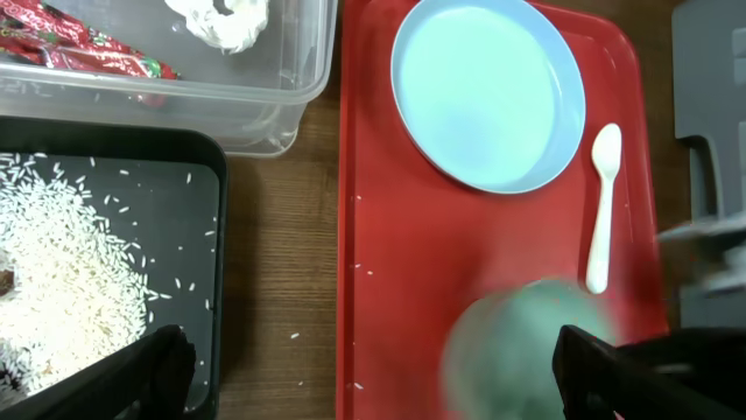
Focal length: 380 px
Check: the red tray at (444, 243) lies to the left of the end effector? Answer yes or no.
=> No.
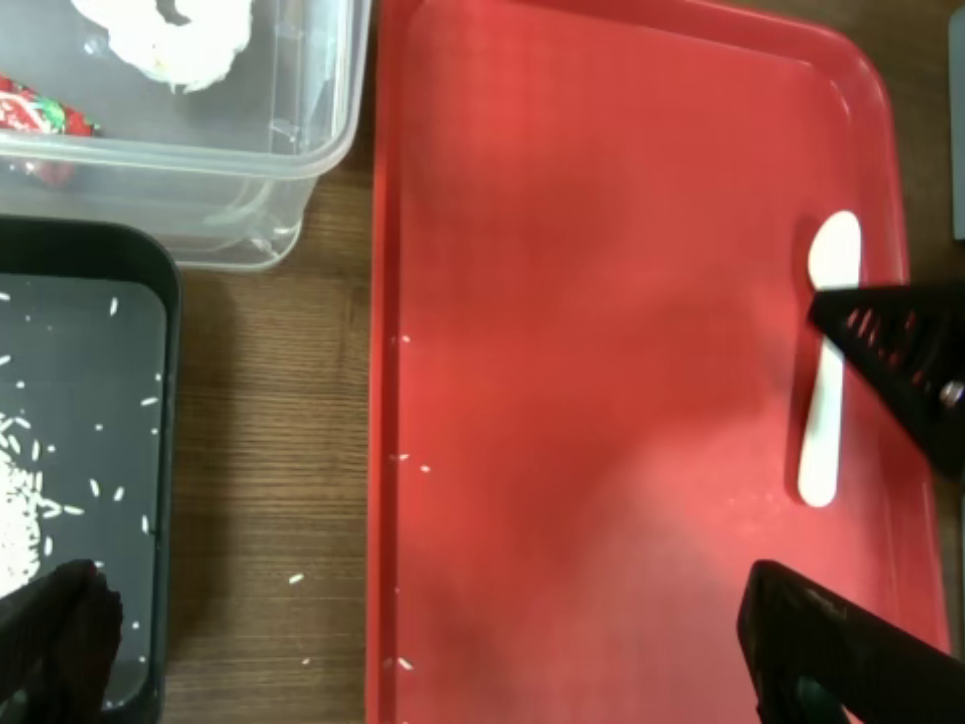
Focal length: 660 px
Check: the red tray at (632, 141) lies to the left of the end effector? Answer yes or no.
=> No.
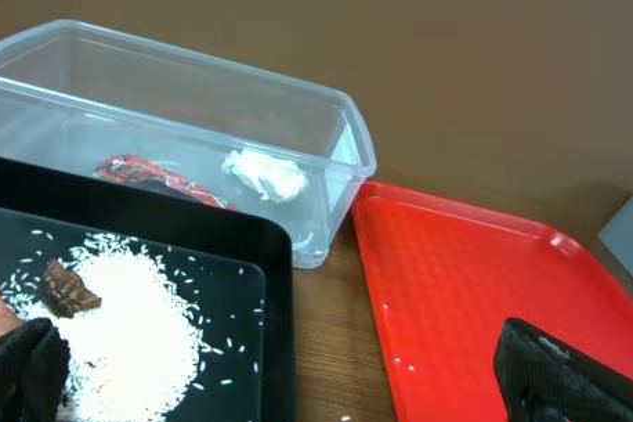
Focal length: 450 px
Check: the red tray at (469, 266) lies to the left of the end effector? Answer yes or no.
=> No.
